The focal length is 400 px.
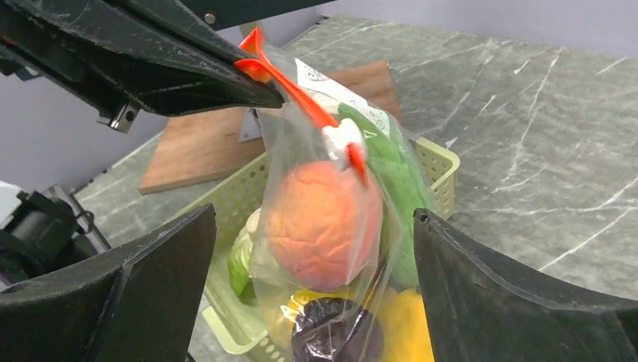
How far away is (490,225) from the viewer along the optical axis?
45.2cm

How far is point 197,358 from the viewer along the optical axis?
43.7 cm

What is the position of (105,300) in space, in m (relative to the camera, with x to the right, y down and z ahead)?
(-0.041, 0.023, 0.078)

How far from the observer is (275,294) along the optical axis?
23.4 centimetres

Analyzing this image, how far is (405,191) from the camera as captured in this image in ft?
0.754

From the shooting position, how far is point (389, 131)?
0.231 m

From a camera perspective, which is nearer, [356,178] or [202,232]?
[202,232]

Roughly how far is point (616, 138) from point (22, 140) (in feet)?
2.969

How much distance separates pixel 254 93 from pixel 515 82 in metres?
0.545

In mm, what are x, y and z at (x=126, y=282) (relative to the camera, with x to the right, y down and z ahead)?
(-41, 21, 86)

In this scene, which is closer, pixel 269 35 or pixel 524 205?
pixel 524 205

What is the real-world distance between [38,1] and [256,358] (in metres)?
0.313

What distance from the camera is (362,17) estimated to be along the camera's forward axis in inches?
36.52

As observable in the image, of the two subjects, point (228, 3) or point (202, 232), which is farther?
point (228, 3)

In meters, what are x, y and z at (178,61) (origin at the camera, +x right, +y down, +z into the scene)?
(-0.066, -0.056, 0.188)

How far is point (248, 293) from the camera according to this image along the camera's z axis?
1.522ft

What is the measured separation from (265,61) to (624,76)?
59.6 cm

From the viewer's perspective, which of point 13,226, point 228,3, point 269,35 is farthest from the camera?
point 269,35

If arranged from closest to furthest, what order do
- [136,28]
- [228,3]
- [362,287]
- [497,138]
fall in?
[136,28] < [362,287] < [228,3] < [497,138]

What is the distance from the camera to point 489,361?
7.9 centimetres

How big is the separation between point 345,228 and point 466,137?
42.3 centimetres

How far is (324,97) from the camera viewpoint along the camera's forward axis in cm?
21.3

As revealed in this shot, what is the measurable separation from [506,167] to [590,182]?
0.299 feet
